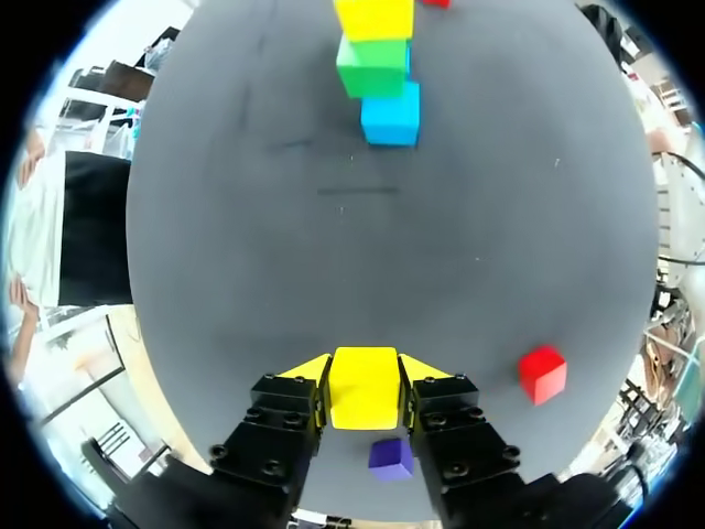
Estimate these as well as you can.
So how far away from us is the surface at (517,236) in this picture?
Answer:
Approx. 5.0in
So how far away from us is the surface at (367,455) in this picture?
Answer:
Approx. 6.9in
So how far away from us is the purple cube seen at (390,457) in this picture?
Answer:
Approx. 5.8in
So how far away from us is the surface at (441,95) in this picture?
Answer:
Approx. 4.7in
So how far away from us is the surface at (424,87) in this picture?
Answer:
Approx. 4.7in
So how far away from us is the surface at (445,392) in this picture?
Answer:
Approx. 2.7in
